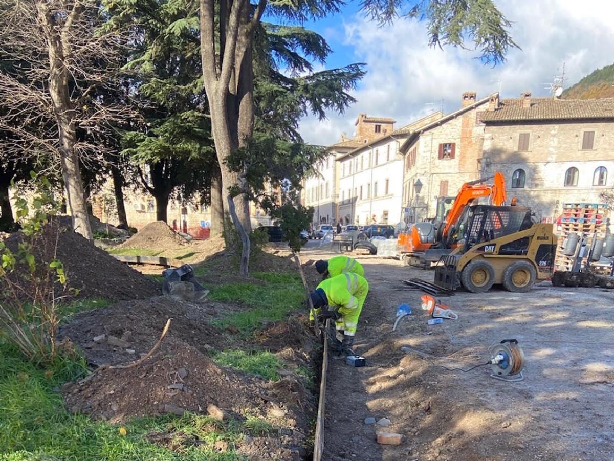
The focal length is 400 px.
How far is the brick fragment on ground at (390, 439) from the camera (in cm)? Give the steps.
Edge pixels: (376, 437), (402, 439)
Physical span ≈ 23.4 cm
Span in the image = √((402 - 376)² + (439 - 437)²) = 26 px
Depth = focal length × physical span / span in the image = 400 × 23.4 / 26 = 360.0 cm
